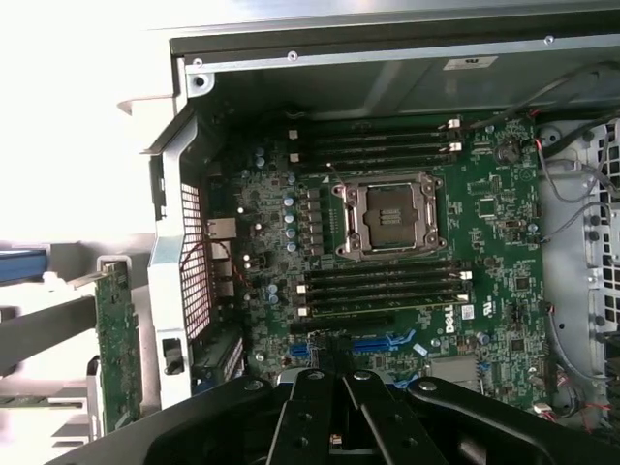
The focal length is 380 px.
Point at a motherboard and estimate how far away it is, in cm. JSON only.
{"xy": [386, 232], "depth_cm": 34.9}
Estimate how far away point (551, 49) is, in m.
0.21
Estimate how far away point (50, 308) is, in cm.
31.1
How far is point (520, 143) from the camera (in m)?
0.35
